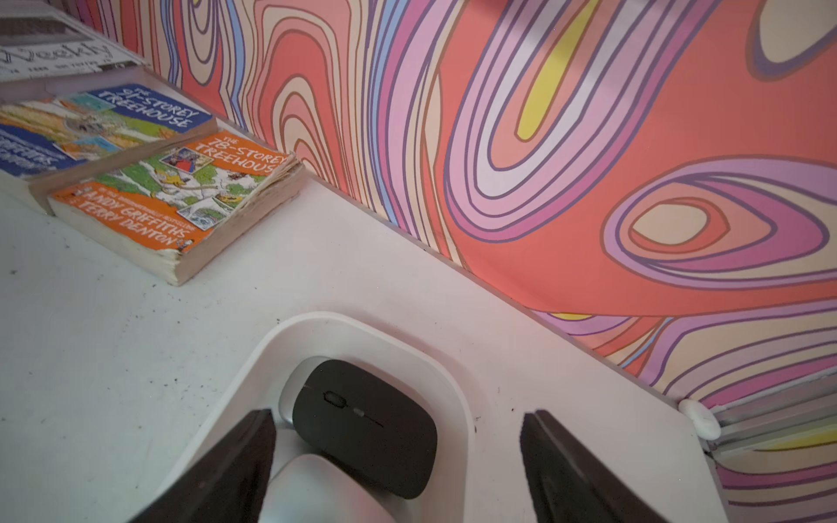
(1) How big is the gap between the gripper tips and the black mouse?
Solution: 4.9 in
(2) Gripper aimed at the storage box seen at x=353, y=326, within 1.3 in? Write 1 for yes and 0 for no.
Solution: 0
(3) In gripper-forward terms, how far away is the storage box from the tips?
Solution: 5.0 in
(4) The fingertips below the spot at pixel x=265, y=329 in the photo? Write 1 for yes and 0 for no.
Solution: 1
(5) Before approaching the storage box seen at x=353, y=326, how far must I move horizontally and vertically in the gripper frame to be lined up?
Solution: left by 1.7 in, then down by 2.4 in
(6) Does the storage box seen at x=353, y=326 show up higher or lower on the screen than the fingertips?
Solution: higher
